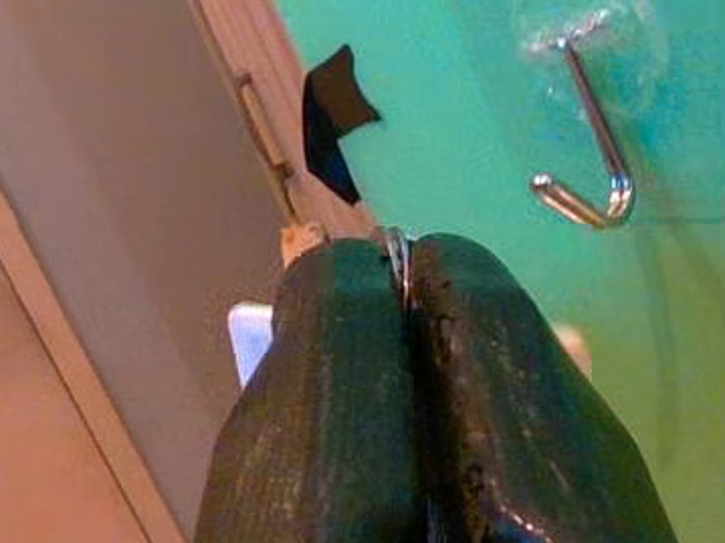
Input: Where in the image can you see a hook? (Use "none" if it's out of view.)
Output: x=618, y=190
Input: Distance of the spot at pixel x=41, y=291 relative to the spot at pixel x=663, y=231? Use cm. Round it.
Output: about 94 centimetres
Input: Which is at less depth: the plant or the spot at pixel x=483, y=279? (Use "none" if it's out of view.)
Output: none
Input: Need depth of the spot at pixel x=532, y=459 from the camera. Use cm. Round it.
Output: about 6 centimetres
